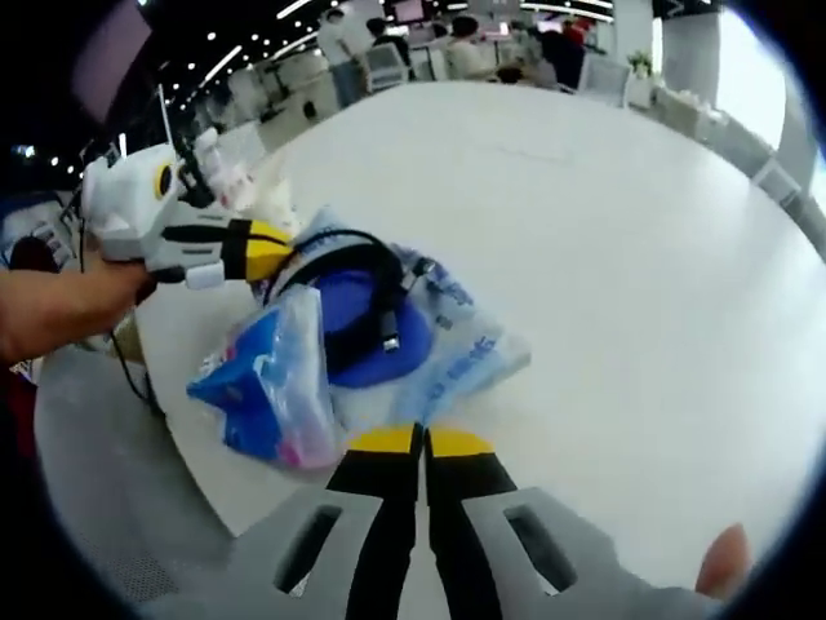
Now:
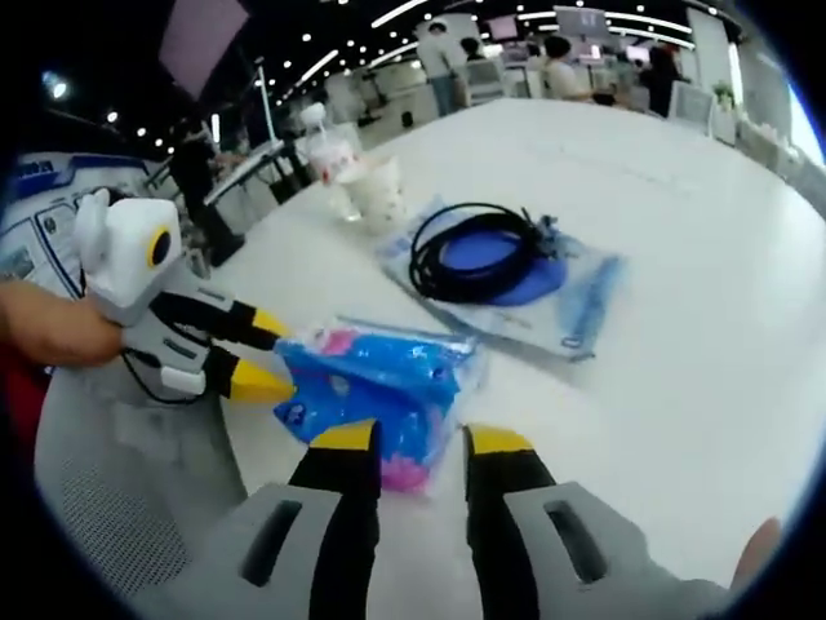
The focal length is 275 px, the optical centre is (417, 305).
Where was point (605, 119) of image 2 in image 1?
[507, 98]
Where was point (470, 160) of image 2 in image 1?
[364, 159]
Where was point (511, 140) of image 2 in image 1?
[406, 131]
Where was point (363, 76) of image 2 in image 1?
[266, 69]
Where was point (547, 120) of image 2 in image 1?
[445, 105]
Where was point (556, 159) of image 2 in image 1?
[450, 149]
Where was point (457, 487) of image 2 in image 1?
hidden
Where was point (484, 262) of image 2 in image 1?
hidden
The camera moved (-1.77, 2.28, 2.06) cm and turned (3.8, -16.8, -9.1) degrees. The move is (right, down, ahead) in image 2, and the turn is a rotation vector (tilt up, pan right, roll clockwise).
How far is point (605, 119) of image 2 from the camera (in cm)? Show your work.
In image 1: (507, 98)
Lens distortion: too large to triangulate
Depth by eye ≈ 46.9 cm
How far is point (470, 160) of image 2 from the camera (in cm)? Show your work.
In image 1: (364, 159)
Lens distortion: too large to triangulate
Depth by eye ≈ 41.4 cm
